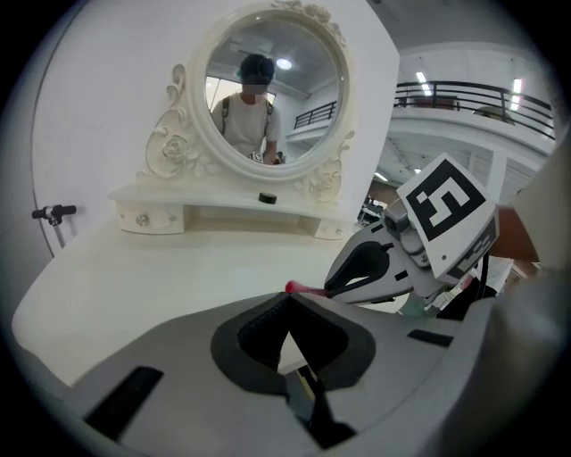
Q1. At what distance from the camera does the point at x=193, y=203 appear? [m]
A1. 0.243m

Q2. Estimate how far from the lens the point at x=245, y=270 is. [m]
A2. 0.241m

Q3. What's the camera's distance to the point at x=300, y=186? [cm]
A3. 46.6cm

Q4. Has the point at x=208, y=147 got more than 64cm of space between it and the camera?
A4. nope

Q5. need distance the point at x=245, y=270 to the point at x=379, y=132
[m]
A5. 0.875m

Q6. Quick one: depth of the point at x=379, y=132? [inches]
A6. 21.7in

